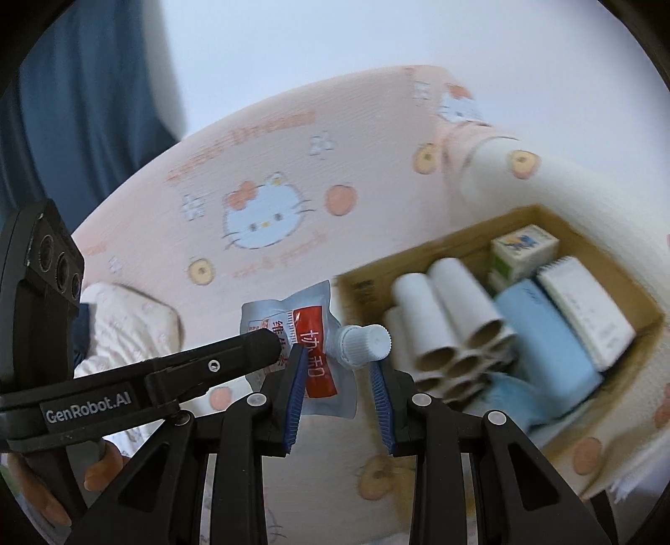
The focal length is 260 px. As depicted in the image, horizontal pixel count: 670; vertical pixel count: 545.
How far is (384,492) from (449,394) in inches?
5.23

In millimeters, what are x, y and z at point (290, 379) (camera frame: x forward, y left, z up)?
(92, 17, -36)

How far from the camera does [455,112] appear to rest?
382mm

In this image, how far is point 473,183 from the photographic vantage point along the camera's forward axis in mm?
417

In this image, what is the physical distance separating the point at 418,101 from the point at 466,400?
23.06 inches

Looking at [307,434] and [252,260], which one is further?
[252,260]

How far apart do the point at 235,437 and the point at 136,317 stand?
630mm

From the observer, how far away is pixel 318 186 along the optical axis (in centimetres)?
51.4

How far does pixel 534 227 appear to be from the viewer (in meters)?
0.245

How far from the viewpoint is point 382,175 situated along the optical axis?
519 mm

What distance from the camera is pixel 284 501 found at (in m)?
0.230

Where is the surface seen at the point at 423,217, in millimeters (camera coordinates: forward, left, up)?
(545, -199, 150)

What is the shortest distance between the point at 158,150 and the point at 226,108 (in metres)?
0.197

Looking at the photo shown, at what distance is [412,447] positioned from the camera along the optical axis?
6.5cm

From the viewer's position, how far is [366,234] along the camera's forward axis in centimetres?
54.8

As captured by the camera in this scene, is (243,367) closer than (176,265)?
Yes

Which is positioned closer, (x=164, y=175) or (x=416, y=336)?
(x=416, y=336)
